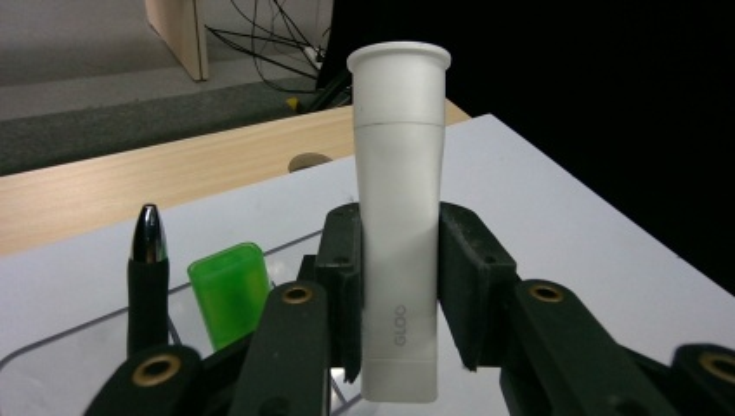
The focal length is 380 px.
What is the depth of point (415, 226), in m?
0.083
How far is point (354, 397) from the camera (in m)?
0.211
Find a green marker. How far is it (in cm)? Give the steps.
Position in the image: (229, 290)
Edge pixels: (200, 306), (269, 282)
Size in the image = sqrt((269 - 200)^2 + (306 - 282)^2) = 73 px
Real size ≈ 2.4 cm
Depth = focal length * real size / size in the image = 380 * 2.4 / 73 = 12.5 cm
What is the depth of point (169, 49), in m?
1.690
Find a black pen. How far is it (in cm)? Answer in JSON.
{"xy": [148, 278], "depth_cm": 11.0}
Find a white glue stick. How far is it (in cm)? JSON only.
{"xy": [399, 215], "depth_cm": 8.3}
